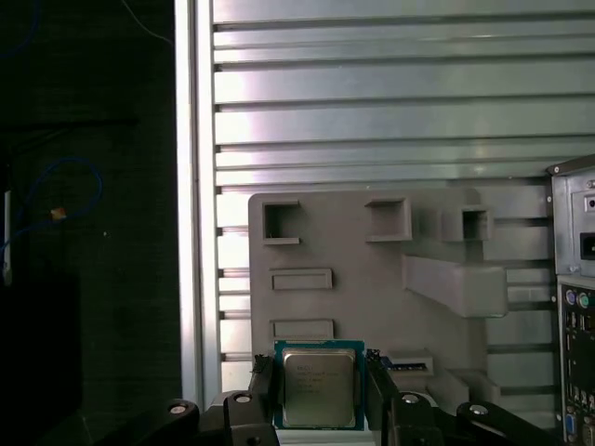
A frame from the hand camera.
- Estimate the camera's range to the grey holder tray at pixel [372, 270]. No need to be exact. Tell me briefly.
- 342 millimetres.
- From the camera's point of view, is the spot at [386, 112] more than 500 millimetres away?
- no
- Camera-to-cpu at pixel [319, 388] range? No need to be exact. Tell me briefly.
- I'd estimate 143 millimetres.
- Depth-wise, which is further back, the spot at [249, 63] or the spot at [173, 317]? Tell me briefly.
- The spot at [173, 317] is further.
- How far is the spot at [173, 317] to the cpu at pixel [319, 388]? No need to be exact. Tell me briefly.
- About 1152 millimetres.
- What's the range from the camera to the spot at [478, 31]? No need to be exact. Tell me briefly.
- Looks like 353 millimetres.
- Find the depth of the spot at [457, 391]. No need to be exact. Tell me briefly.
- It's 311 millimetres away.
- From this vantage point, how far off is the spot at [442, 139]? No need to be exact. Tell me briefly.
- 352 millimetres from the camera.
